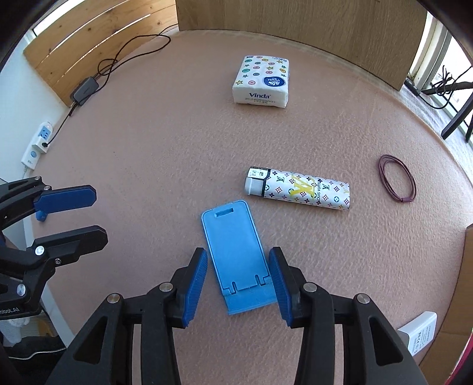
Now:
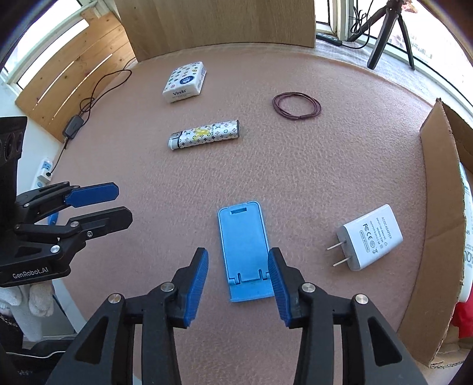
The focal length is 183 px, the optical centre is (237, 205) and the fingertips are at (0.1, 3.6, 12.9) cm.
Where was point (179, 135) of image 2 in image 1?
[264, 176]
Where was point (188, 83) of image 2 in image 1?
[277, 87]
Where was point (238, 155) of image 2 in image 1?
[341, 236]
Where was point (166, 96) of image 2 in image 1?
[236, 93]
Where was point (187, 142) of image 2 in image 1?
[279, 195]
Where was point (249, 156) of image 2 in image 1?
[353, 242]
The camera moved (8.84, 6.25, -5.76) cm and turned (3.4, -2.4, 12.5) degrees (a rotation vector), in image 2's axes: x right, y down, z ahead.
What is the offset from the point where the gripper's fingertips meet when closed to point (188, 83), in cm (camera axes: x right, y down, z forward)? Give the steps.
Match in image 1: (277, 87)
Lens distortion: too large to triangulate
Depth by eye: about 20.7 cm
Right of the camera: about -6.8 cm
Down from the camera: about -17.1 cm
From the fingertips = (right, down, depth) - fingertips = (-6.8, -17.1, 20.7) - (0.1, 3.6, 12.9) = (-6.9, -20.7, 7.8) cm
Between the fingers? no
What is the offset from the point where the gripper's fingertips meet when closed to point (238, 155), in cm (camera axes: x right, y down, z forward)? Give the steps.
Match in image 1: (341, 236)
Lens distortion: too large to triangulate
Depth by eye: about 17.6 cm
Right of the camera: about 0.1 cm
Down from the camera: about -5.0 cm
From the fingertips = (right, down, depth) - fingertips = (0.1, -5.0, 17.6) - (0.1, 3.6, 12.9) = (0.0, -8.6, 4.7) cm
Between the fingers? no
